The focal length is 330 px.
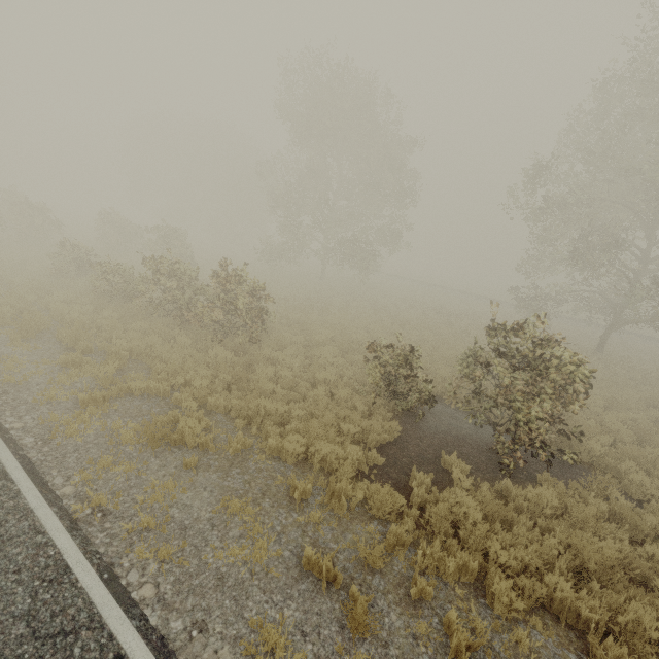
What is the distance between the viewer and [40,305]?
41.3 feet

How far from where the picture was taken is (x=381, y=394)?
10.5m

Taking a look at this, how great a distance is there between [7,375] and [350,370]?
30.5ft

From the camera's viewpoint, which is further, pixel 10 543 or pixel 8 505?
pixel 8 505

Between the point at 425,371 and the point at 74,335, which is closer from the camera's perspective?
the point at 74,335

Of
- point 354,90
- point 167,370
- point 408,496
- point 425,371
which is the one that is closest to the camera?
point 408,496

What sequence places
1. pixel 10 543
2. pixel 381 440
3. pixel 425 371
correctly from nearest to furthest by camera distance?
pixel 10 543, pixel 381 440, pixel 425 371

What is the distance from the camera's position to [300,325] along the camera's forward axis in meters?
16.9

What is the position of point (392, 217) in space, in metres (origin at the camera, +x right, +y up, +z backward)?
(5.74, 10.13, -29.89)

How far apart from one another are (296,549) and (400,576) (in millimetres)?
1595

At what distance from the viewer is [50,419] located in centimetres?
673

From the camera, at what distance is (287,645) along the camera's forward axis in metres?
3.85

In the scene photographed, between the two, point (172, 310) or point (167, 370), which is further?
point (172, 310)

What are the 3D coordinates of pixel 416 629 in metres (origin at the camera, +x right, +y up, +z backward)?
(1.12, -3.86, -4.24)

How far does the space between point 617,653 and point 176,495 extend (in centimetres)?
647

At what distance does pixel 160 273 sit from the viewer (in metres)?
12.4

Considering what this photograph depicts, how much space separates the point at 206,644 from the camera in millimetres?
3715

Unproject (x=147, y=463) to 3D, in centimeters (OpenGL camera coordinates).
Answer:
(-336, -249, -609)

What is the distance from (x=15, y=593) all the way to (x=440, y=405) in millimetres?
10494

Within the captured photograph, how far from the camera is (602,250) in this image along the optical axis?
17359mm
